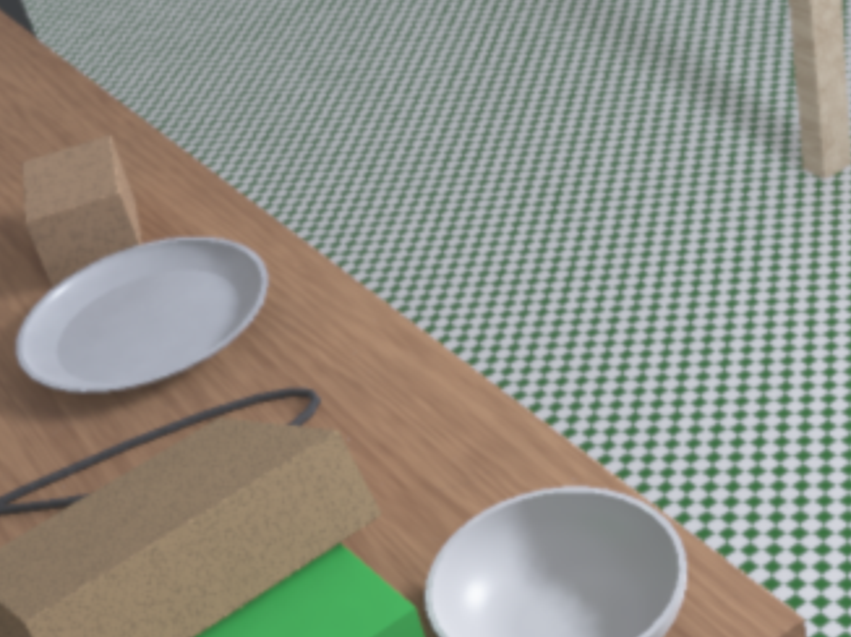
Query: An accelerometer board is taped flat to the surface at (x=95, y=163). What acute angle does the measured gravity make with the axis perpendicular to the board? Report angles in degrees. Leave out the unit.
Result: 0
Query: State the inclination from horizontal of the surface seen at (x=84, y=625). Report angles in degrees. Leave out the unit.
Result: 64
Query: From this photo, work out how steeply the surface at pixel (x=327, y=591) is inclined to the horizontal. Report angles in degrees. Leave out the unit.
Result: 0
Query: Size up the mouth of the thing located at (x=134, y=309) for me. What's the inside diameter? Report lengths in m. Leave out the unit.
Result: 0.160
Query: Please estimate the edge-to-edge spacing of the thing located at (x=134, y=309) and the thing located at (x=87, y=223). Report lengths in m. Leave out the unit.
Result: 0.006
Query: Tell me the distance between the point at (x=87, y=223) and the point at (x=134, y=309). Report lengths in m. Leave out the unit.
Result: 0.078
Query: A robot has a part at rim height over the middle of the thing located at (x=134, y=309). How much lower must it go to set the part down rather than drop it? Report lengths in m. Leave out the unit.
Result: 0.012
